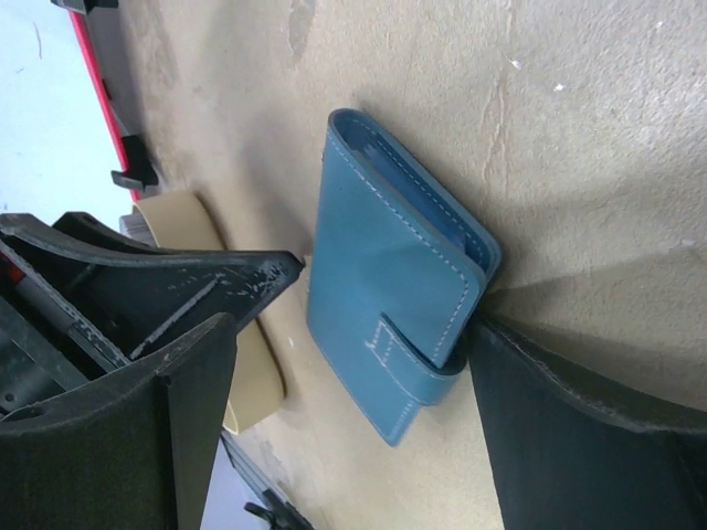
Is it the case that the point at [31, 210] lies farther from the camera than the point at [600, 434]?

Yep.

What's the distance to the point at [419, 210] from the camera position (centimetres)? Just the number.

13.9

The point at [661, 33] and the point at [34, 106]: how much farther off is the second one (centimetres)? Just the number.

32.3

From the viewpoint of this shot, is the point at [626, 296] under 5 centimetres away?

Nope.

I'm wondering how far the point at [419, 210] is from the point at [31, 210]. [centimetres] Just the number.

54.0

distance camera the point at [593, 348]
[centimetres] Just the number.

11.8

